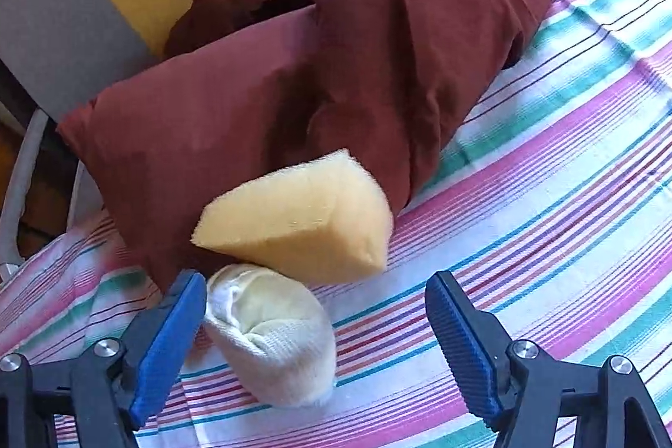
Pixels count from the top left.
### Does the part of the striped cloth seen at (606, 202) fall inside the right half of the frame?
yes

### If a marble started at the striped cloth seen at (606, 202) and rolled straight toward the left edge of the photo, would it cross the photo's centre line?
yes

